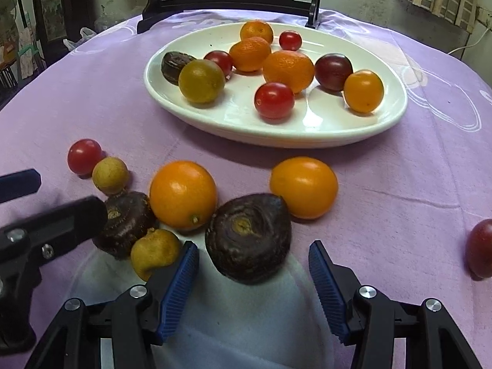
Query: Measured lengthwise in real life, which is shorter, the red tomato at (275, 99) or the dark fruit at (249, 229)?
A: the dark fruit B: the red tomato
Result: B
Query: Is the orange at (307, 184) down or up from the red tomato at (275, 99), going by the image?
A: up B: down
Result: B
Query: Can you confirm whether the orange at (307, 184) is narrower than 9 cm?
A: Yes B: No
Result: A
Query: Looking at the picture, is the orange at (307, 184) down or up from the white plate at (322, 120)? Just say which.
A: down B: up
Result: A
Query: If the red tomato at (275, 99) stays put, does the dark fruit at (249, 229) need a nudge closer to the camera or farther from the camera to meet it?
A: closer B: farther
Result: B
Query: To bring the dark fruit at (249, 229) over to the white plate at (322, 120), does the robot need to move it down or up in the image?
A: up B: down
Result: A
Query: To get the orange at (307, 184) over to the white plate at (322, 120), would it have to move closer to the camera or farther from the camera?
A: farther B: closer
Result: A
